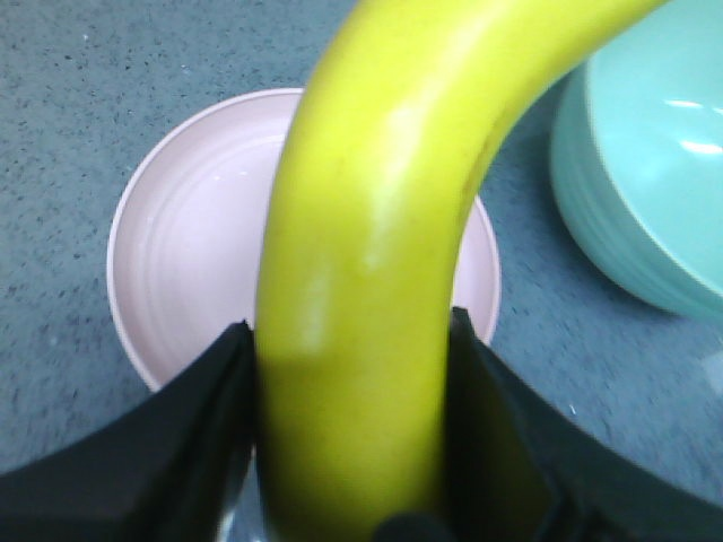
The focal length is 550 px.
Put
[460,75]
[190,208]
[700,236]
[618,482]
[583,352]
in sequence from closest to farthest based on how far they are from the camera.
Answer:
[618,482] → [460,75] → [190,208] → [583,352] → [700,236]

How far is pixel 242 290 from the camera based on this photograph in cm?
29.3

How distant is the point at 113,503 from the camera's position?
0.060 m

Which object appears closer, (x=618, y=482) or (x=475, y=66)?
(x=618, y=482)

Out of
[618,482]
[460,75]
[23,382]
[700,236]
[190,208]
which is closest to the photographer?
[618,482]

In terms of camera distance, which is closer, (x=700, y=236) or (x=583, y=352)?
(x=583, y=352)

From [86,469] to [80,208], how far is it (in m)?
0.256

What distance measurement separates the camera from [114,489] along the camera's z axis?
6.3 cm

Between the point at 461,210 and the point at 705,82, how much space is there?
33.8cm

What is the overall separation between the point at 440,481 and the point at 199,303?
203mm

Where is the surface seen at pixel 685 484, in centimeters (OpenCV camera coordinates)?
(17.9, 13.3, 30.9)

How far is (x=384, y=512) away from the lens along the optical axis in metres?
0.100

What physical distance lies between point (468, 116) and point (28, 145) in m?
0.281

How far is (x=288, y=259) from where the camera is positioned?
0.327 ft

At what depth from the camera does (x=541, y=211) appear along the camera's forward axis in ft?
1.153

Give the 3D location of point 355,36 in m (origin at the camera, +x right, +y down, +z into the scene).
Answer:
(-0.001, -0.038, 0.101)

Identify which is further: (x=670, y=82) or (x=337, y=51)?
(x=670, y=82)

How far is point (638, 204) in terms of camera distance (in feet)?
1.181

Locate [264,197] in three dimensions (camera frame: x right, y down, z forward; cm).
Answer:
(-5.5, -2.8, 31.3)

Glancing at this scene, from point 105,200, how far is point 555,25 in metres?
0.259

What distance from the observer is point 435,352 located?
0.345 ft

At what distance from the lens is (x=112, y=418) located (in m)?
0.260

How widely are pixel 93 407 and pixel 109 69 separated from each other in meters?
0.189
